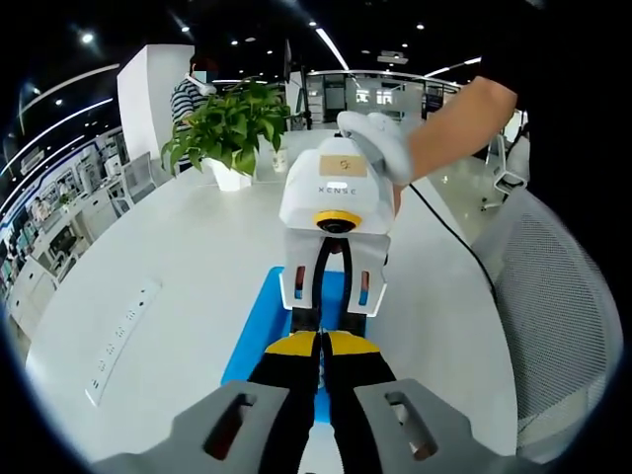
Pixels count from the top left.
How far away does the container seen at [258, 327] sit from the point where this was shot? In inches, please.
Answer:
8.3
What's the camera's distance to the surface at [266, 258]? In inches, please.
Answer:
13.9
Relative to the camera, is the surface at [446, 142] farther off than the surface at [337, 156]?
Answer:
Yes
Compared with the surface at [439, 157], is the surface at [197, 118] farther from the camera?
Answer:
Yes
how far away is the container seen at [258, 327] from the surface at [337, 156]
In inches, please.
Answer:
7.6
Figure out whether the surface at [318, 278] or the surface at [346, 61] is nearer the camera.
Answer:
surface at [318, 278]
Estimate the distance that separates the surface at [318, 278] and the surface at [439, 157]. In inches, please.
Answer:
7.5
